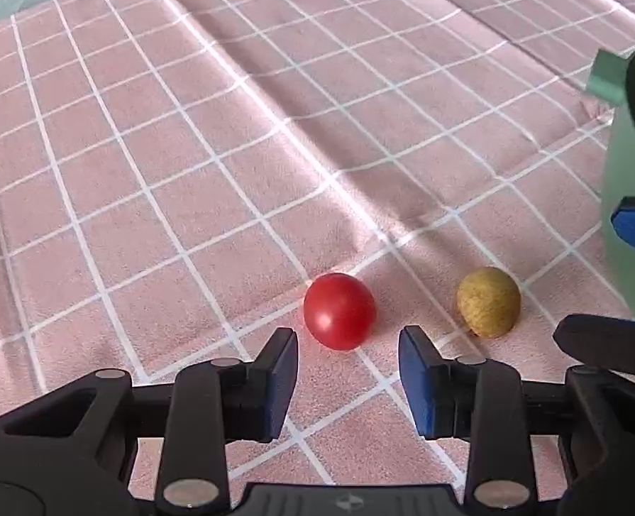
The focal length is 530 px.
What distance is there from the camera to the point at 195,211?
0.240 meters

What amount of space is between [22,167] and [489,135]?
258 millimetres

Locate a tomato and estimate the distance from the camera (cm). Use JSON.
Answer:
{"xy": [339, 311], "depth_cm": 19.0}

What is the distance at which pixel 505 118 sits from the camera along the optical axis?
0.930 ft

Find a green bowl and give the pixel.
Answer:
[619,194]

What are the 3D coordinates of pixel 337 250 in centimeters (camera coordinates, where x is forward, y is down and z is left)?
(22.9, -0.3, -0.9)

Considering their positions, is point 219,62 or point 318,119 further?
point 219,62

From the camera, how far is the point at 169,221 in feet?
0.777

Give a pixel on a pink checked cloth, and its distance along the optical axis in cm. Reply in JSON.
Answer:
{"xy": [218, 138], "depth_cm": 26.9}

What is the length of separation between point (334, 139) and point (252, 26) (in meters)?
0.126

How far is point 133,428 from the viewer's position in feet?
0.304

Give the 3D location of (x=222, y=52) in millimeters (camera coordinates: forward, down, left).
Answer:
(308, -126, 60)

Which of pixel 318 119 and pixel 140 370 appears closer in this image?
pixel 140 370

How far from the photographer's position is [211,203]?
24.4cm

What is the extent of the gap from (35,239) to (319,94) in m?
0.173

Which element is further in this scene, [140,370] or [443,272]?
[443,272]

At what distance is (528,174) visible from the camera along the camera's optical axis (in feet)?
0.847

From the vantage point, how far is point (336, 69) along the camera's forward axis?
30.5 cm

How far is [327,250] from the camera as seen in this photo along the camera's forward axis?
229 mm

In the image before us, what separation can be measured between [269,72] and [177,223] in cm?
12.1
